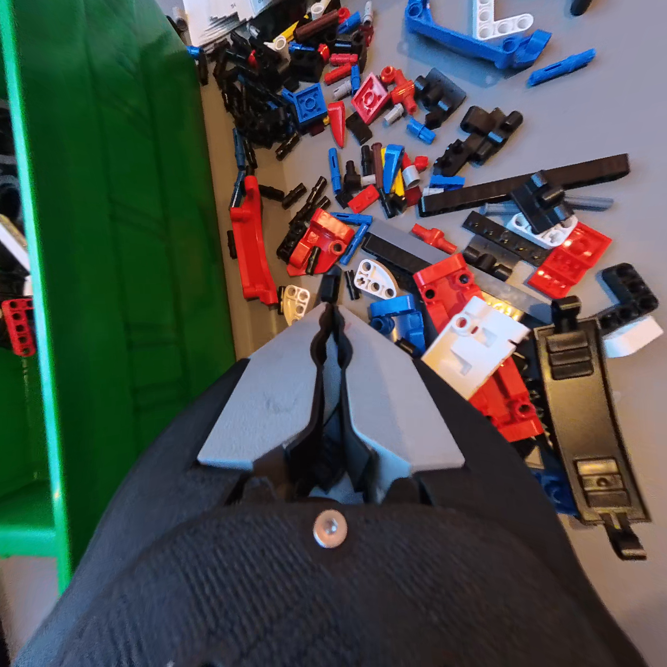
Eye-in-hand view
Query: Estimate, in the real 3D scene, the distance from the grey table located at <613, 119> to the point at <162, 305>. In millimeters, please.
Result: about 218 mm
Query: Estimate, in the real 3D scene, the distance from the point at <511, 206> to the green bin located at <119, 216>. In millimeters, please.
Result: about 168 mm
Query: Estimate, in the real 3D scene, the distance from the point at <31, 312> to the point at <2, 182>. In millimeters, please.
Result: about 88 mm
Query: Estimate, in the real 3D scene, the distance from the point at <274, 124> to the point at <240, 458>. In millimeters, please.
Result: about 174 mm
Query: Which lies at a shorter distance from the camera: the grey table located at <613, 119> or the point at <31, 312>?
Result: the grey table located at <613, 119>
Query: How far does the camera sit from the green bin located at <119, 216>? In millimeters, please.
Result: about 104 mm
